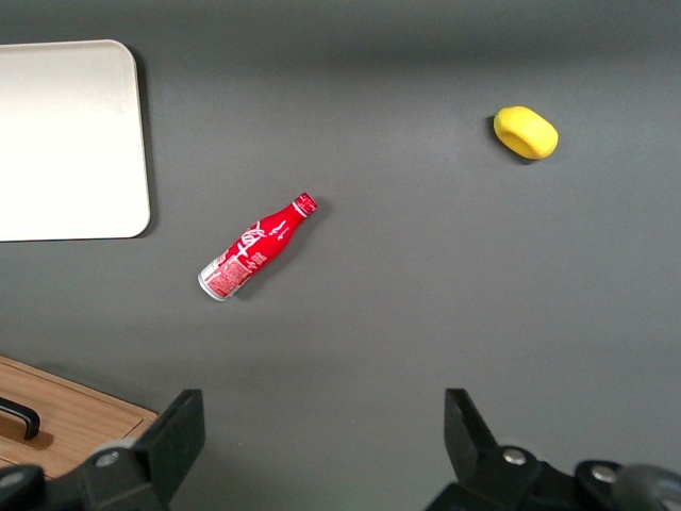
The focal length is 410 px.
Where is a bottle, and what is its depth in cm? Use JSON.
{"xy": [263, 242], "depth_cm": 53.7}
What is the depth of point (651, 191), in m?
0.558
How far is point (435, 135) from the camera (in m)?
0.561
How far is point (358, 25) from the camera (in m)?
0.551
